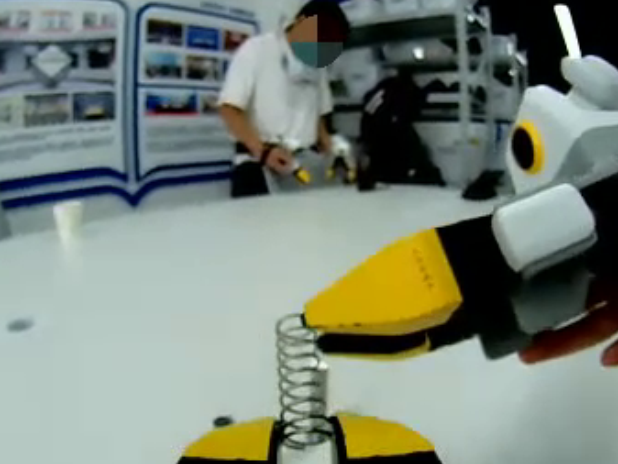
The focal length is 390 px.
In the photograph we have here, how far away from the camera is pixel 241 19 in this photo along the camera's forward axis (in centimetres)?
249.5

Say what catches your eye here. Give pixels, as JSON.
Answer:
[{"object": "shelving rack", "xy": [435, 43]}, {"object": "upright spring", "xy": [301, 376]}]

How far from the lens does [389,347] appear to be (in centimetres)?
15.6

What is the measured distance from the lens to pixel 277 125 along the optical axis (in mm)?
1516

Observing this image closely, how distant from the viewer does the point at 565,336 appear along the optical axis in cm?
14.1

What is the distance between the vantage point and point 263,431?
0.299ft

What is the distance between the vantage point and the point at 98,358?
320 mm

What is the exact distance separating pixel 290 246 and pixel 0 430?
57.6cm

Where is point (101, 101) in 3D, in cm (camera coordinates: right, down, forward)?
(-117.1, -74.4, 190.0)

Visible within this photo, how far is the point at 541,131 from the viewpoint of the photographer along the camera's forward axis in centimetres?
15.6

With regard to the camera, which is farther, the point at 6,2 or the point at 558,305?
the point at 6,2

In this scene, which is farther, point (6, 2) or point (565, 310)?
point (6, 2)

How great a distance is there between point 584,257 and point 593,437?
201 millimetres

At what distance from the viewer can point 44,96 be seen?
5.362ft

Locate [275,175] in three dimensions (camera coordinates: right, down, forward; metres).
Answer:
(-0.129, -0.223, 1.514)

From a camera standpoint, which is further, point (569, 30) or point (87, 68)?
point (569, 30)

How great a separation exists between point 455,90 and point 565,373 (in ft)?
7.056

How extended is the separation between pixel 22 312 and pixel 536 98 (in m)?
0.560
